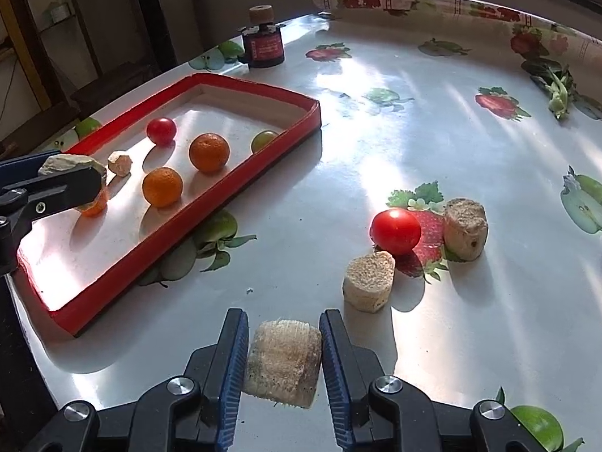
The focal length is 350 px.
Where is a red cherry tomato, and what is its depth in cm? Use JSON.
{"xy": [396, 231], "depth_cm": 21.6}
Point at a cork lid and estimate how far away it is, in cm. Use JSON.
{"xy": [260, 14], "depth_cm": 42.5}
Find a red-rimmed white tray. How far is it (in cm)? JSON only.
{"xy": [78, 262], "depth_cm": 26.0}
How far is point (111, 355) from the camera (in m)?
0.203
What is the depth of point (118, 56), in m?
1.817
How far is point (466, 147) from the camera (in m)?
0.300
